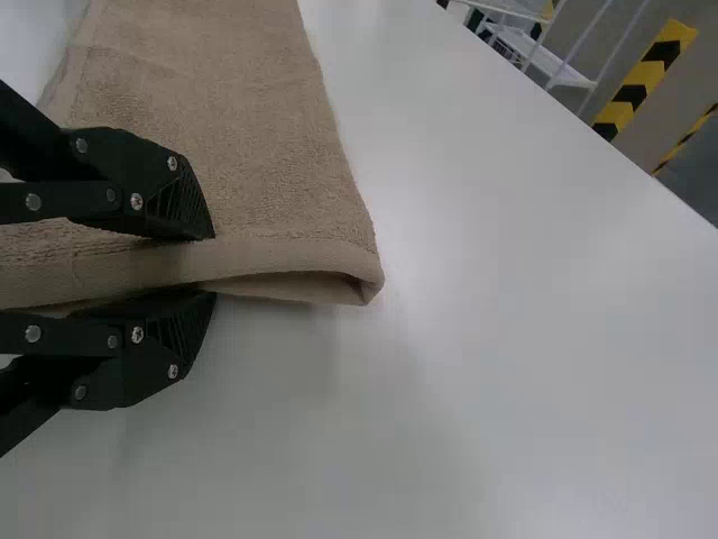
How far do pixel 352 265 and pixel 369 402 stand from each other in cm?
6.0

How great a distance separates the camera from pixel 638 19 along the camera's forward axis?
6.033 feet

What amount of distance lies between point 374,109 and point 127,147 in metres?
0.286

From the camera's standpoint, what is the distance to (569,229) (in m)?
0.342

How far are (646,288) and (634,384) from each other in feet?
0.333

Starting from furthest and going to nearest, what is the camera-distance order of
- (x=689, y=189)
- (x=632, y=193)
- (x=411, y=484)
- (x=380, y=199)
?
(x=689, y=189)
(x=632, y=193)
(x=380, y=199)
(x=411, y=484)

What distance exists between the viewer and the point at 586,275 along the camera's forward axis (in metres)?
0.306

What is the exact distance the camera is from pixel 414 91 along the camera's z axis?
1.463 feet

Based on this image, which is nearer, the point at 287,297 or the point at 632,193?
the point at 287,297

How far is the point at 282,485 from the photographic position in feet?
0.519

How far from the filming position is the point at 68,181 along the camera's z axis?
130 mm

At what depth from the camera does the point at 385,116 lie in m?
0.390

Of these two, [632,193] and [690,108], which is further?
[690,108]

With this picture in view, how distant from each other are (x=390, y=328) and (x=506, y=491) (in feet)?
0.288

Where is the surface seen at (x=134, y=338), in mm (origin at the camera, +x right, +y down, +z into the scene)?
(-70, 22, 133)

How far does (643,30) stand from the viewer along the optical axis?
72.84 inches

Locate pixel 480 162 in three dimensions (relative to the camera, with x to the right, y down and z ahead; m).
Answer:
(0.100, -0.090, 0.381)

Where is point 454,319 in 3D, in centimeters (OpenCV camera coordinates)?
(4.9, 2.9, 24.1)

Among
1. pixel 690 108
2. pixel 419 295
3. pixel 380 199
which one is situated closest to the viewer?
pixel 419 295

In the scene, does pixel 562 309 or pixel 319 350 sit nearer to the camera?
pixel 319 350

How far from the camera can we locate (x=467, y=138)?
1.328 ft

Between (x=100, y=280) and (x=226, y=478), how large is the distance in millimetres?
90

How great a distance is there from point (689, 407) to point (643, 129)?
2385 mm
